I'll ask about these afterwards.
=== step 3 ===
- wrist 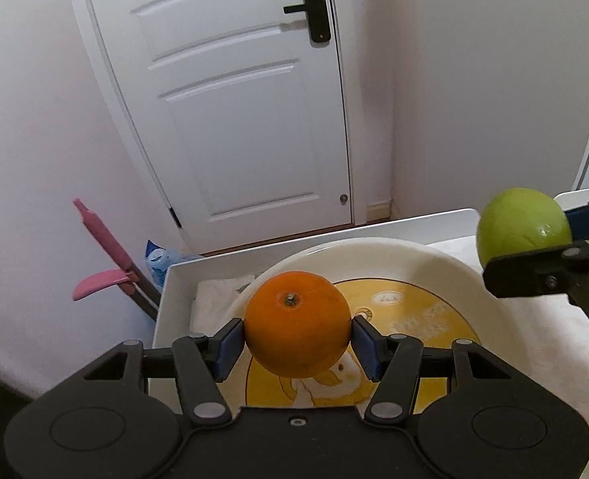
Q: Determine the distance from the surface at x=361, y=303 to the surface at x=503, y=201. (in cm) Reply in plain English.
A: The distance is about 12.7 centimeters.
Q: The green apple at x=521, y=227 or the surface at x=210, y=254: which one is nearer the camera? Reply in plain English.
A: The green apple at x=521, y=227 is nearer.
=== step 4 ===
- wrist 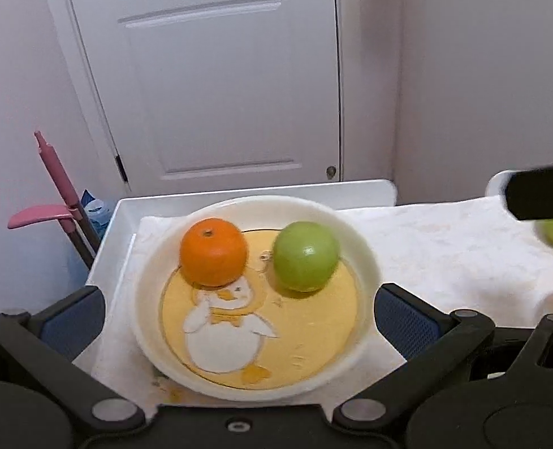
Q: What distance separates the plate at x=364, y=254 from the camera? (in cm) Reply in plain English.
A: Close to 34.1 centimeters.
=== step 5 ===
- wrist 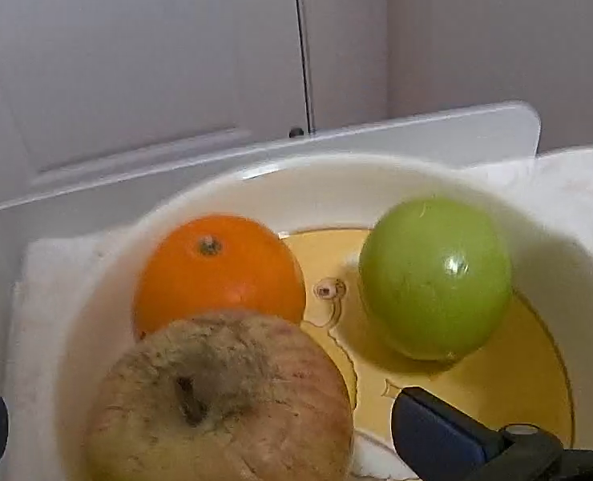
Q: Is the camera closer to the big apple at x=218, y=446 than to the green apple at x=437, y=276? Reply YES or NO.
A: YES
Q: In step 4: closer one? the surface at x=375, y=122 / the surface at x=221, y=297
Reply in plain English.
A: The surface at x=221, y=297 is nearer the lens.
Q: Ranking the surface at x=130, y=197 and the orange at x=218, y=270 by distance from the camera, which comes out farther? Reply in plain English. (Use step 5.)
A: The surface at x=130, y=197 sits farther back.
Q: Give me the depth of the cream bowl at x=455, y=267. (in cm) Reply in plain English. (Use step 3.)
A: I'd say 19.1 centimeters.
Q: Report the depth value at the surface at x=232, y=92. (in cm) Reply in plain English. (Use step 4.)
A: I'd estimate 122.9 centimeters.
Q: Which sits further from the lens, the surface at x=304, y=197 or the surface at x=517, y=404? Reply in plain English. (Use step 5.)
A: The surface at x=304, y=197 is more distant.
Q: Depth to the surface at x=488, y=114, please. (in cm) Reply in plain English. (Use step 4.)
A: The camera is 69.6 centimeters from the surface at x=488, y=114.
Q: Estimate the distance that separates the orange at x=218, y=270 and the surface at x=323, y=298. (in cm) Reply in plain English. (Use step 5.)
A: Somewhere around 5.8 centimeters.
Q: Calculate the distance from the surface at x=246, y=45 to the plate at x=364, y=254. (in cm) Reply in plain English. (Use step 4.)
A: About 96.5 centimeters apart.
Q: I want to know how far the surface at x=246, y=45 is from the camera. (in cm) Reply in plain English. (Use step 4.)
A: About 112.9 centimeters from the camera.
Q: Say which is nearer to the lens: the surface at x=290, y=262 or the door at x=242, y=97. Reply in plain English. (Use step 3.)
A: The surface at x=290, y=262 sits closer.
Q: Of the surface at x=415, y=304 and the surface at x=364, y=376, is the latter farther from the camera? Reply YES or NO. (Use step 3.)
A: NO
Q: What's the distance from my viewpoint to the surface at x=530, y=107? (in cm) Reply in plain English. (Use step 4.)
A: The camera is 54.3 centimeters from the surface at x=530, y=107.
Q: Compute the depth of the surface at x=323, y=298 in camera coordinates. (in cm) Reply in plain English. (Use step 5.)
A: That's 23.4 centimeters.
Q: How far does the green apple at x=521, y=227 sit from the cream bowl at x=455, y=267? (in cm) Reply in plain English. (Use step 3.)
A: roughly 9.3 centimeters
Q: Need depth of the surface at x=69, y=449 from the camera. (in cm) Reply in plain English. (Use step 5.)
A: 16.3 centimeters, roughly.
